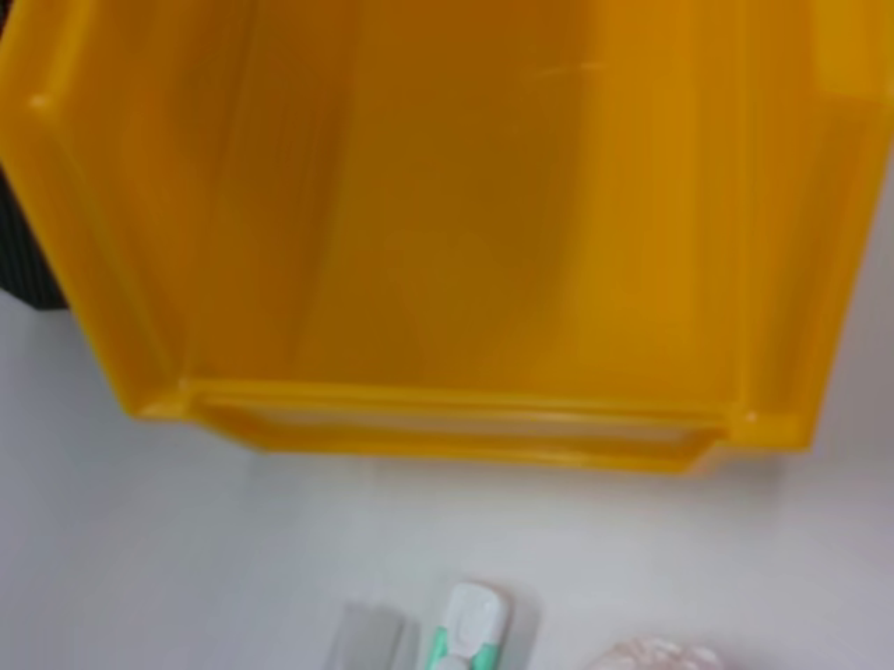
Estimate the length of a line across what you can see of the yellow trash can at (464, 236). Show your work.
Actual span ≈ 14.1 cm
Endpoints: (37, 236), (866, 236)
Span in the image = 866 − 37 = 829 px
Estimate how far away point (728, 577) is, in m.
0.21
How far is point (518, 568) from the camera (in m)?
0.21
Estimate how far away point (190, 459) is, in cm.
24.0
